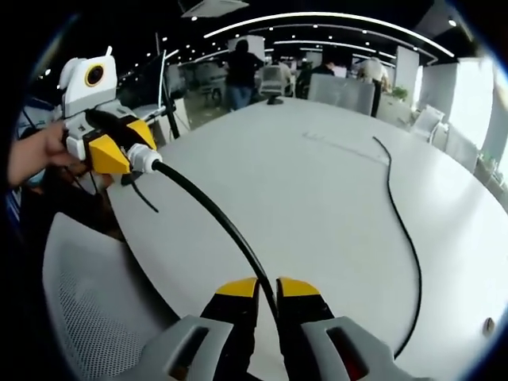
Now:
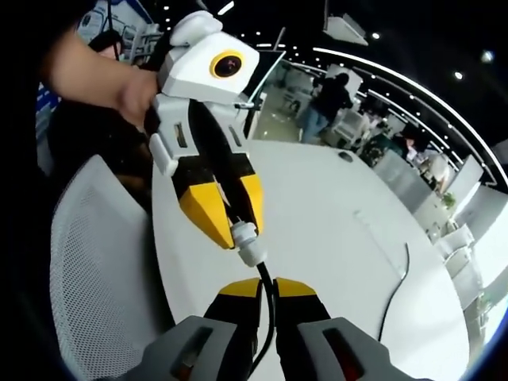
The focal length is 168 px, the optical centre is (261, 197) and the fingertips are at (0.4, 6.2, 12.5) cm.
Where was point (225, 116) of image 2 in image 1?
[111, 106]
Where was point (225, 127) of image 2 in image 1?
[114, 112]
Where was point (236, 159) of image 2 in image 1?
[123, 119]
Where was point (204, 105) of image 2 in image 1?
[95, 110]
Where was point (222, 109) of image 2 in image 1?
[108, 104]
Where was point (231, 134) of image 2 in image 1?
[117, 111]
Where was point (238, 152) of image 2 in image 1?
[124, 116]
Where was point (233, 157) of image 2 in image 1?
[120, 119]
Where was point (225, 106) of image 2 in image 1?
[109, 101]
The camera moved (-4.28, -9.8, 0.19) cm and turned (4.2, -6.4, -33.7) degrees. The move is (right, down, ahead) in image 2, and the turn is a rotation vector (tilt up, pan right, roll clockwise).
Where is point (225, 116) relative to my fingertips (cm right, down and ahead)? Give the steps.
In image 1: (111, 106)
Lens distortion: too large to triangulate
Depth ≈ 14.4 cm
Right of the camera ≈ -3.5 cm
Down from the camera ≈ -7.7 cm
Offset = (right, down, depth) - fingertips = (-3.5, -7.7, 14.4) - (0.4, 6.2, 12.5) = (-3.9, -13.9, 1.9) cm
Between the fingers? no
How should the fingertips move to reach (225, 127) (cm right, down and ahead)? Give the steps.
In image 1: (114, 112)
Lens distortion: too large to triangulate
Depth ≈ 13.9 cm
Right of the camera ≈ -3.2 cm
Down from the camera ≈ -6.3 cm
Offset = (right, down, depth) - fingertips = (-3.2, -6.3, 13.9) - (0.4, 6.2, 12.5) = (-3.6, -12.5, 1.4) cm
Between the fingers? no
